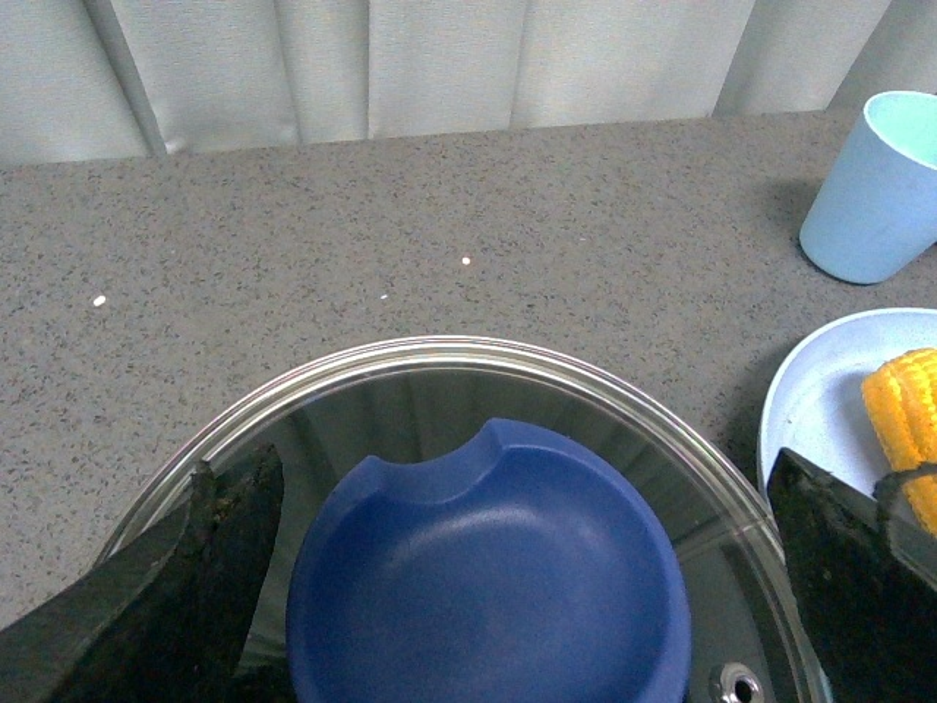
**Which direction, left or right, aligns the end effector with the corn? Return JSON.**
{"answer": "right"}

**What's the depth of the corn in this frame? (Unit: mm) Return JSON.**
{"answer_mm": 245}

